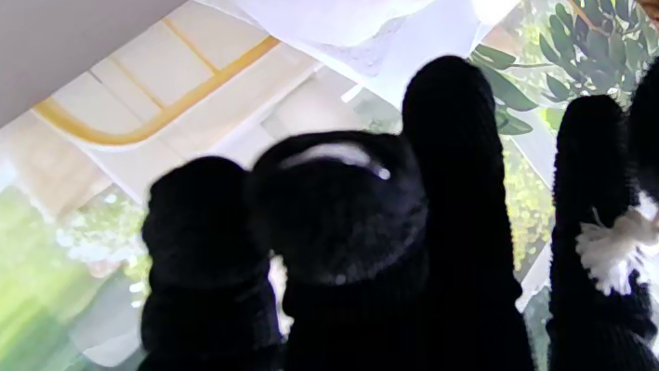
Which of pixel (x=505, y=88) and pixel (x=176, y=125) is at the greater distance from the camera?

Pixel (x=505, y=88).

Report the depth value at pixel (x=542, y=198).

55.6 cm.

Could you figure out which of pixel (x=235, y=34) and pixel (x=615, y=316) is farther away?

Pixel (x=235, y=34).

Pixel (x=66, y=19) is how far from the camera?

32.9 cm.

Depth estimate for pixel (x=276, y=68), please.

46.6 cm.

